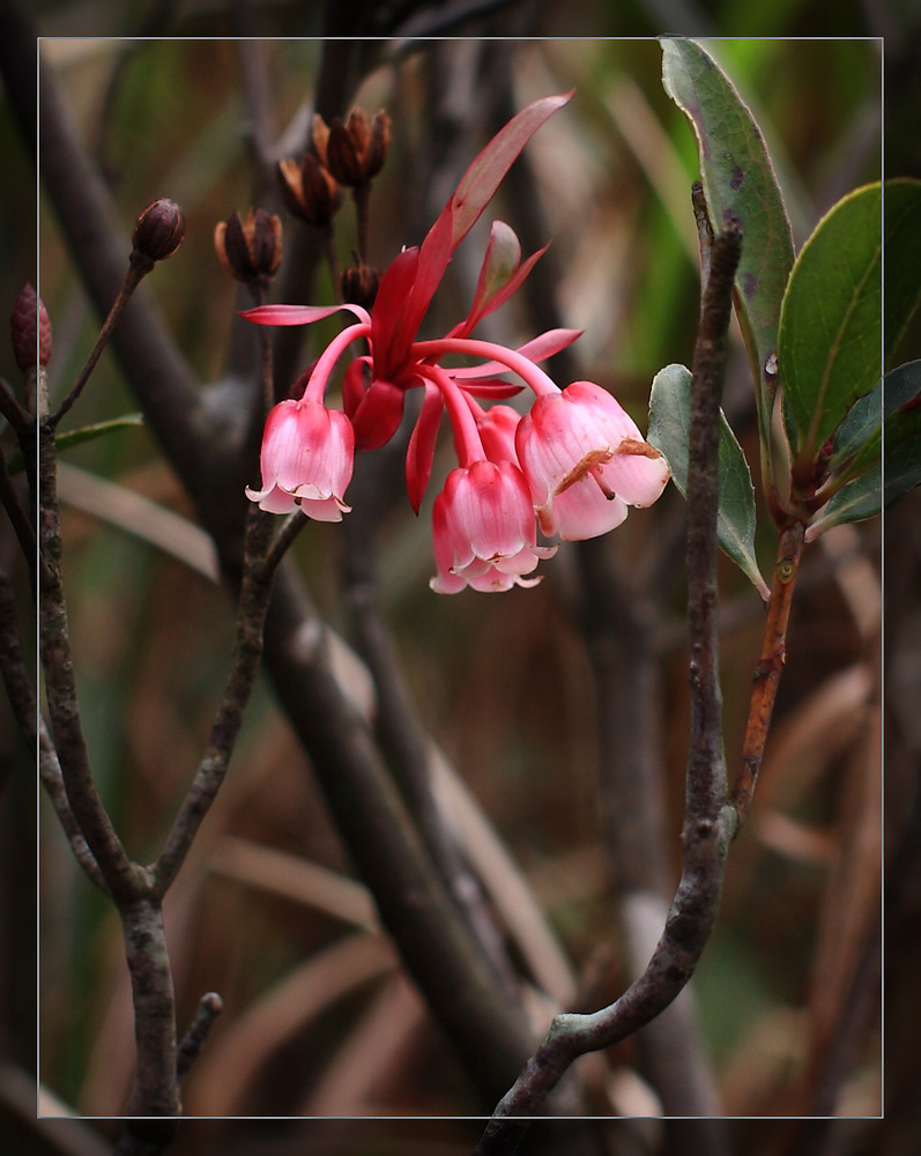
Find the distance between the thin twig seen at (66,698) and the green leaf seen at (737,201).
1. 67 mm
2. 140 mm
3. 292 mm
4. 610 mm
1.
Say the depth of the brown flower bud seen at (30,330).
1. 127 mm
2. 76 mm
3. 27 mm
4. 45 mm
1.
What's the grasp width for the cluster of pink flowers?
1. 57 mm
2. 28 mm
2.
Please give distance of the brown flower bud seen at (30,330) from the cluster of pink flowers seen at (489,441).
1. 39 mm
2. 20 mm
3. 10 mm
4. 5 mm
1.
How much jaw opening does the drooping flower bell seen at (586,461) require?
10 mm
